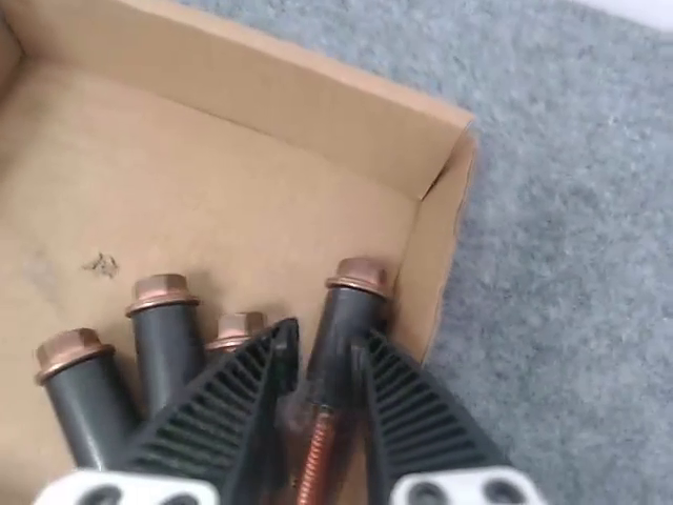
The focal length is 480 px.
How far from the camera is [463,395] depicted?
0.183m

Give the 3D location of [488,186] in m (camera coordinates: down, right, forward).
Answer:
(-0.028, 0.070, 0.213)

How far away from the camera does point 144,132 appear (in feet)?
0.662

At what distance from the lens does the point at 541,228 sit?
21.0 centimetres

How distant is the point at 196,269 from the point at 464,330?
0.109 m

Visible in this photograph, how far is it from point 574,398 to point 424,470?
0.135 m

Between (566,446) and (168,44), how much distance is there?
214 millimetres

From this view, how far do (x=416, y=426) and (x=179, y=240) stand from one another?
0.130 meters

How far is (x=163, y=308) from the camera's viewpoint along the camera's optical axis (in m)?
0.163

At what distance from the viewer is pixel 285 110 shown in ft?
0.626

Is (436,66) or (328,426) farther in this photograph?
(436,66)

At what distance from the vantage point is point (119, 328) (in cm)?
17.7

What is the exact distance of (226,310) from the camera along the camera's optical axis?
18.2 centimetres

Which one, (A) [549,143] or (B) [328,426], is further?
(A) [549,143]

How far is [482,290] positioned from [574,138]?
9.3cm

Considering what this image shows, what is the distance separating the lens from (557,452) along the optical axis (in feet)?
0.596

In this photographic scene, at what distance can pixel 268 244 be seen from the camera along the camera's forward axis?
0.631 feet

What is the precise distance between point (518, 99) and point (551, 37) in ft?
0.146

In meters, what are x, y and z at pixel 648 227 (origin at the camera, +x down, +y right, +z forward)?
(-0.010, 0.143, 0.216)

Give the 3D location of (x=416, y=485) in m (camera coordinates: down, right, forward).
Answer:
(0.037, 0.014, 0.076)
